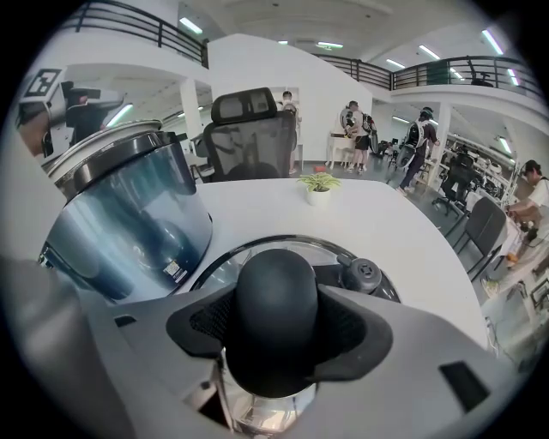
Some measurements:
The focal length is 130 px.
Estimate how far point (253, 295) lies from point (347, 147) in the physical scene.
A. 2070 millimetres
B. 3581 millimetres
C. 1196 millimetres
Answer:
B
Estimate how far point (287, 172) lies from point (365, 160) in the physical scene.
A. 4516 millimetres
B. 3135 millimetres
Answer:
B
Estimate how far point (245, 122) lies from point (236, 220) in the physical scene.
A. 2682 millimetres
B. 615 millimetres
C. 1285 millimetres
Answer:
B
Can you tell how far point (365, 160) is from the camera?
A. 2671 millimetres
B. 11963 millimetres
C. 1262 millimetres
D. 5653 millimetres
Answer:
A
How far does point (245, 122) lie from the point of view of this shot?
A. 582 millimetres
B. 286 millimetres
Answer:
A
